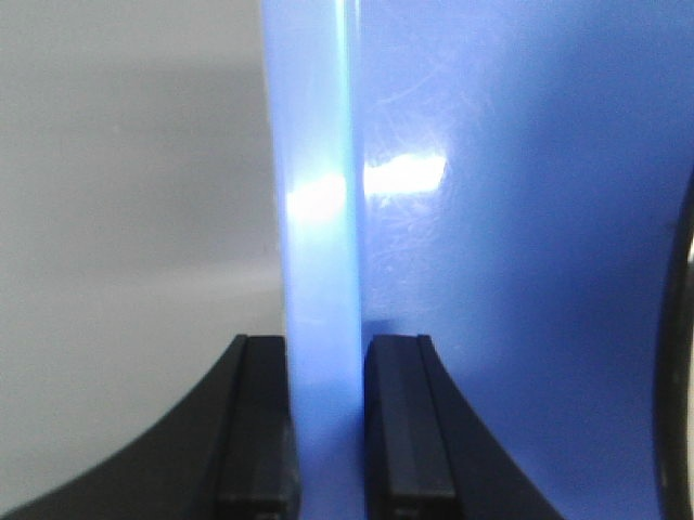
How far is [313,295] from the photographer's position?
0.08 meters

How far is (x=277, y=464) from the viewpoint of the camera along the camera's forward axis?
73 mm

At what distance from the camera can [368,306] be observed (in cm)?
15.2

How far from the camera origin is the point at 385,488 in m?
0.07

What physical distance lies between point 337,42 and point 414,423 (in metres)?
0.06

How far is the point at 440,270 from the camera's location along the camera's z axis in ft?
0.53

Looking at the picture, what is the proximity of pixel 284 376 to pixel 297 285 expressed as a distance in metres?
0.02

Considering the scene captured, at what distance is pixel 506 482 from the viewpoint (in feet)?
0.22

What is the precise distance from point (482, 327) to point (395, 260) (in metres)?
0.03

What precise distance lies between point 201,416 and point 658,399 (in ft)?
0.25

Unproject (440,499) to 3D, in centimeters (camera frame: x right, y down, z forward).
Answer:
(1.3, 3.3, 6.7)

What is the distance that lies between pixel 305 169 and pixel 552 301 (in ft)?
0.39

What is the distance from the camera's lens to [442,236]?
0.532ft

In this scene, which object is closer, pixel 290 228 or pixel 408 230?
pixel 290 228

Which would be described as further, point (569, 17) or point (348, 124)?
point (569, 17)

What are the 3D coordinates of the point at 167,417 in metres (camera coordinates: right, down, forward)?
(-0.025, 0.027, 0.080)

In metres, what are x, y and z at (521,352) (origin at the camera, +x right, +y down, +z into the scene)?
(0.056, 0.035, 0.162)

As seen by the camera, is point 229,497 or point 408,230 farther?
point 408,230

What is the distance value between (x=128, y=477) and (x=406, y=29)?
0.13m

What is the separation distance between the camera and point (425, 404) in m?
0.09

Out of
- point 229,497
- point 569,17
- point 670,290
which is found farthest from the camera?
point 569,17

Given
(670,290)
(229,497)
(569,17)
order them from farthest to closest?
(569,17)
(670,290)
(229,497)

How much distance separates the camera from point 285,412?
0.273 feet
